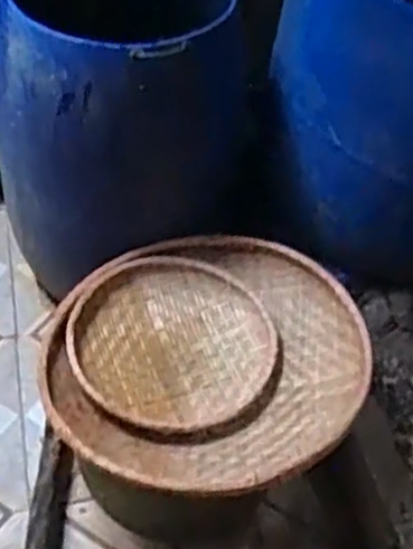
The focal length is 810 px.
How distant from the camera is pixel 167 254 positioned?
1.573m

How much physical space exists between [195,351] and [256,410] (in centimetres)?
18.1

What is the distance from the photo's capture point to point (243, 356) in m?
1.491

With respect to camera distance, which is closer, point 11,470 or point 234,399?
point 234,399

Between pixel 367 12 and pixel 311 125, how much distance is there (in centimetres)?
26.2

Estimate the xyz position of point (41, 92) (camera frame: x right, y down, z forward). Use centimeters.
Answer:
(-28.2, -31.1, 135.4)

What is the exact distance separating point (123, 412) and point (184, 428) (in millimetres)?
103

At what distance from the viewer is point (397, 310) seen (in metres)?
1.674

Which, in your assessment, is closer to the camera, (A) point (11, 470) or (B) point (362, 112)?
(B) point (362, 112)

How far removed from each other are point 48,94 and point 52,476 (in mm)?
693

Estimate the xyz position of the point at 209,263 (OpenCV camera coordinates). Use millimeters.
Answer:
(6, -23, 1580)

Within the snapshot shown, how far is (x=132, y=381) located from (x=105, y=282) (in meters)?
0.205

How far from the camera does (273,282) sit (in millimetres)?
1543

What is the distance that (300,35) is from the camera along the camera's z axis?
4.823 feet

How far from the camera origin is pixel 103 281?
1536 mm

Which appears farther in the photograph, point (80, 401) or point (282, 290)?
point (282, 290)

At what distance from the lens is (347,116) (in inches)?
57.45

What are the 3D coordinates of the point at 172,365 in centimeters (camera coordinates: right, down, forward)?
(-6.1, 16.2, 149.3)

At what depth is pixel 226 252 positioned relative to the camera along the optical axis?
62.77 inches

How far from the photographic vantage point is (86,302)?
1.475m

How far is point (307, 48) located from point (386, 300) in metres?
0.545
